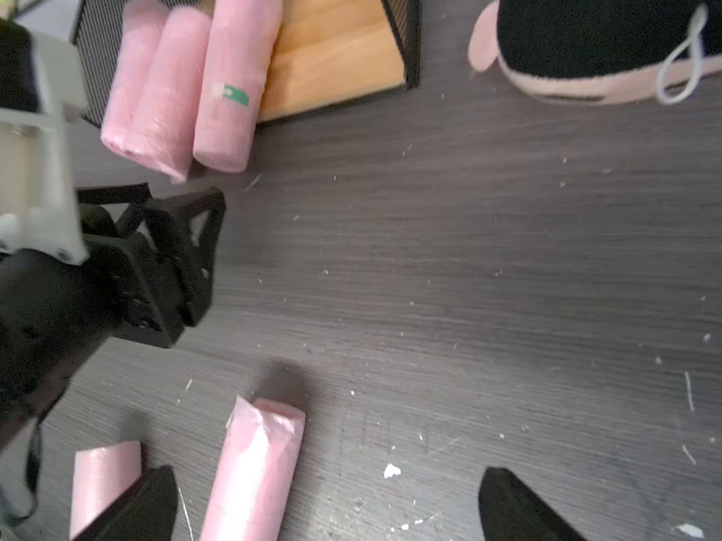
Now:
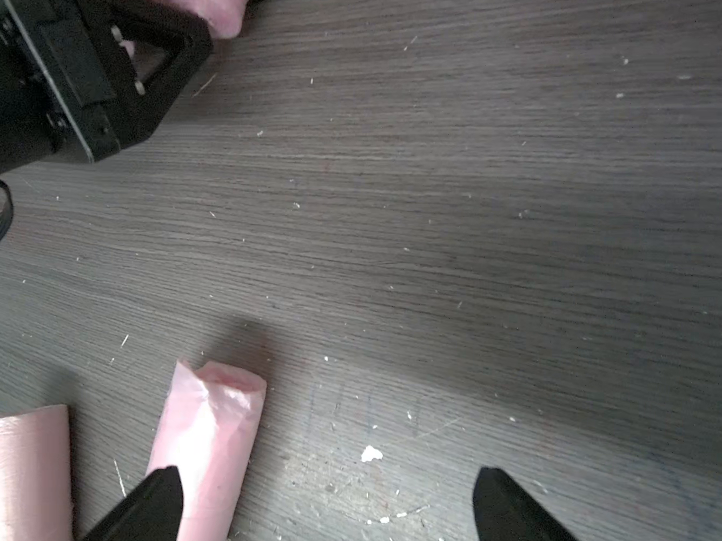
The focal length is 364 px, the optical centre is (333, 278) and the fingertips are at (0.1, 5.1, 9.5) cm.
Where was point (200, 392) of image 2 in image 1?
[256, 418]
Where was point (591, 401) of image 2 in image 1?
[562, 418]
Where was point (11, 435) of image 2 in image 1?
[101, 463]
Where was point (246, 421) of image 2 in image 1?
[291, 443]
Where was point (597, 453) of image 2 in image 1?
[569, 460]
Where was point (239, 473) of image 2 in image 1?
[286, 487]
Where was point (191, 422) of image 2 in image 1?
[249, 442]
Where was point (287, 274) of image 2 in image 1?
[320, 326]
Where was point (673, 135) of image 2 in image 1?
[604, 213]
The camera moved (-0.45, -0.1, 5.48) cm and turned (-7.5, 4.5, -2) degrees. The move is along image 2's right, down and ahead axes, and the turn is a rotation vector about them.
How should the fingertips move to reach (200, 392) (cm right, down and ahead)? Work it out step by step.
Match in image 1: (256, 418)
Lens distortion: small, but non-square pixels can throw off triangulation
Depth ≈ 17.0 cm
Right of the camera ≈ -6.2 cm
Down from the camera ≈ 5.0 cm
From the fingertips = (right, down, depth) − fingertips = (-6.2, 5.0, 17.0) − (0.1, 5.1, 9.5) = (-6.3, -0.1, 7.5) cm
Between the fingers? no
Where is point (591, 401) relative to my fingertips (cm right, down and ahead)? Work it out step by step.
Match in image 1: (562, 418)
Lens distortion: small
Corrected for the turn = (562, 418) rotated by (7.5, -4.5, 2) degrees = (512, 368)
Parallax in x = 512 − 591 = -79 px
Pixels from centre = 512 − 333 = 179 px
Depth = (focal length × move right − pixels from centre × move ahead) / parallax = (364 × (-0.45) − 179 × 5.48) / (-79) = (-163.8 − 980.92) / (-79) = -1144.72 / (-79) = 14.5 cm
Right of the camera ≈ 10.4 cm
Down from the camera ≈ 4.5 cm
From the fingertips = (right, down, depth) − fingertips = (10.4, 4.5, 14.5) − (0.1, 5.1, 9.5) = (10.3, -0.6, 5.0) cm
Between the fingers? no
